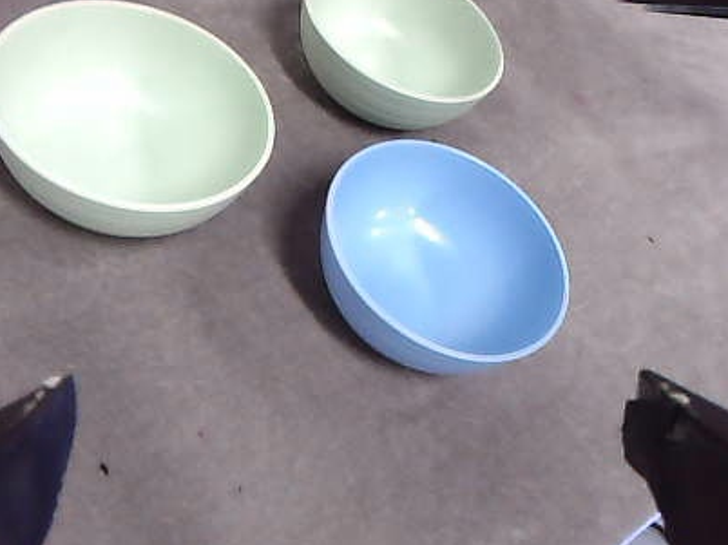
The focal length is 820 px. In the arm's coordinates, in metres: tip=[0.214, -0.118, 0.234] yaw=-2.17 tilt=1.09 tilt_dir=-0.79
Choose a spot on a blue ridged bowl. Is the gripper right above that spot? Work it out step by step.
Blue ridged bowl: at (450, 252)
Where the gripper would land: below the image
Error right in the image ≈ 0.136 m
Error up in the image ≈ 0.237 m
Image right, in the arm's axes = (cos(yaw), sin(yaw)) = (cos(-2.17), sin(-2.17)) = (-0.564, -0.826)
Image up, in the arm's axes = (-sin(yaw), cos(yaw)) = (0.826, -0.564)
Move = error right * image right + error up * image up = 0.136 * (-0.564, -0.826) + 0.237 * (0.826, -0.564) = (0.119, -0.246) m
New position = tip + move = (0.214, -0.118) + (0.119, -0.246) = (0.333, -0.364) m
Length of the move = sqrt(0.119^2 + (-0.246)^2) = 0.273 m
Lined up (within 0.02 m)? 0.273 >= 0.02, so no
